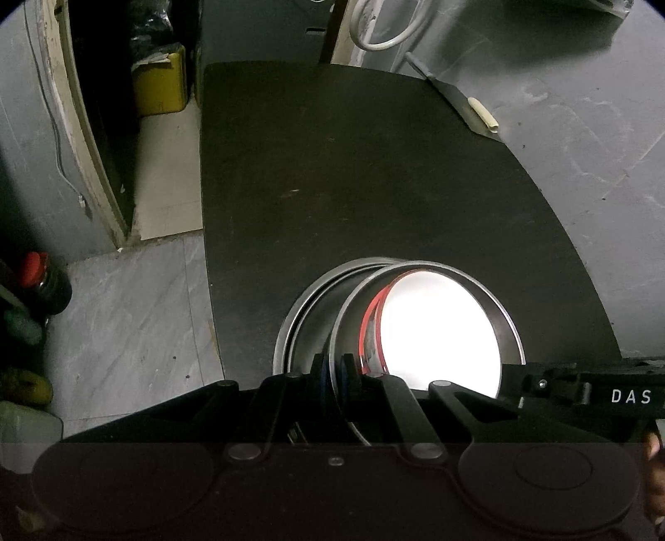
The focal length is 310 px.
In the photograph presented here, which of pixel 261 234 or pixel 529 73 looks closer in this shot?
pixel 261 234

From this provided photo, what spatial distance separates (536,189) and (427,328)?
0.412 m

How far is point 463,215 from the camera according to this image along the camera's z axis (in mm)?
319

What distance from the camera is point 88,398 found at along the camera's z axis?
0.698 metres

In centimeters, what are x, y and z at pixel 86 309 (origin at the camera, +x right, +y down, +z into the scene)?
(-87.2, 8.5, 81.9)

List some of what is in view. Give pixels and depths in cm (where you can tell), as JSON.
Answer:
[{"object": "yellow container", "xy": [160, 83], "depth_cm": 110.8}, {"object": "black table", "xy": [353, 166], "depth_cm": 31.1}, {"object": "steel plate", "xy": [509, 320]}, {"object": "white bowl", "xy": [440, 328], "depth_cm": 15.9}, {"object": "pale roll", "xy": [482, 112], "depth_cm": 45.2}, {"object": "white cable", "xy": [378, 47]}]

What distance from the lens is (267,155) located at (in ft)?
0.950

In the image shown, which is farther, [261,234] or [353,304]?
[261,234]

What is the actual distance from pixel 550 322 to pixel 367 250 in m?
0.225

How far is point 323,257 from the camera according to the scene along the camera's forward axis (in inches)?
9.85

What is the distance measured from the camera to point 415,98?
43.2cm

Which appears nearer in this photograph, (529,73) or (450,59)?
(529,73)

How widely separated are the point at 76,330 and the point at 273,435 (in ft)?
3.721

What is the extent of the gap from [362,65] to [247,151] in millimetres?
597

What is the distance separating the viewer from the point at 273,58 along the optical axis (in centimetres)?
87.2

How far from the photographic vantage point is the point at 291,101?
34.5cm

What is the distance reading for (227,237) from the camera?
9.34 inches

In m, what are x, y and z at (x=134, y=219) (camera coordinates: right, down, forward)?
(-0.794, -0.261, 1.014)
